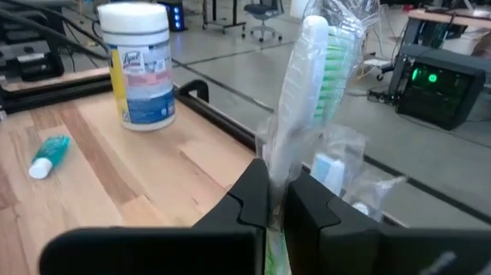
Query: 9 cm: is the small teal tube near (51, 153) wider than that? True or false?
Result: false
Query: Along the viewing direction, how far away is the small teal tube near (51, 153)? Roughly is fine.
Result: It's roughly 42 cm from the lens.
